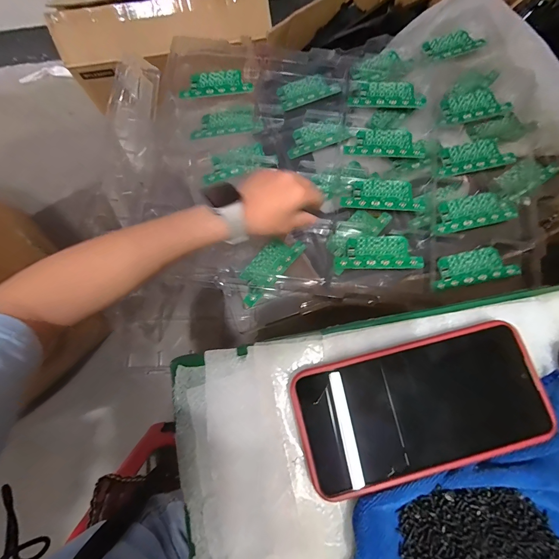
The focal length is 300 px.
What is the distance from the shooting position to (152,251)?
307 mm

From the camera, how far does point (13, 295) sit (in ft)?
0.85

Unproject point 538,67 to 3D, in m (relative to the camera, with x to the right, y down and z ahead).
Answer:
(0.480, -0.393, 0.557)

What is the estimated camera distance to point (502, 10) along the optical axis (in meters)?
0.61

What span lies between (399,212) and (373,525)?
461mm

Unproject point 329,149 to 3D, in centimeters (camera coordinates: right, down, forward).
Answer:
(9.3, -24.1, 55.5)

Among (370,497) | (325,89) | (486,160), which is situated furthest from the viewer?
(325,89)

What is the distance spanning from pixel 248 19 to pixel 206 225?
921 mm

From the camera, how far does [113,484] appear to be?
0.48 metres

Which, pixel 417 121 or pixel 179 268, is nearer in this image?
pixel 417 121

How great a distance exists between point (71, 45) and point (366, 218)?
3.121ft

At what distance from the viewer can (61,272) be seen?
277 millimetres

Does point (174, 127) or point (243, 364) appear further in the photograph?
point (174, 127)

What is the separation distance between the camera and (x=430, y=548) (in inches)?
7.17

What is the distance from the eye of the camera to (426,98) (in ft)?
1.77

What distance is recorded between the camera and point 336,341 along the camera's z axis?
21.6cm

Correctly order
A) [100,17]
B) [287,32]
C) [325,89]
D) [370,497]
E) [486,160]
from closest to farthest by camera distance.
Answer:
[370,497] < [486,160] < [325,89] < [287,32] < [100,17]

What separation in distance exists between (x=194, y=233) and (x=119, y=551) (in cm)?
36.4

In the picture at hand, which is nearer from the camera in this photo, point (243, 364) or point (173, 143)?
point (243, 364)

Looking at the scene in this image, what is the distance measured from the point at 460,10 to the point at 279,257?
2.082 ft

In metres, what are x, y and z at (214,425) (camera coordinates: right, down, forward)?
(-0.044, 0.099, 0.203)

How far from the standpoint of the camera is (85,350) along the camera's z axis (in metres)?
0.91

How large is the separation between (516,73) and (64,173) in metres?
1.62
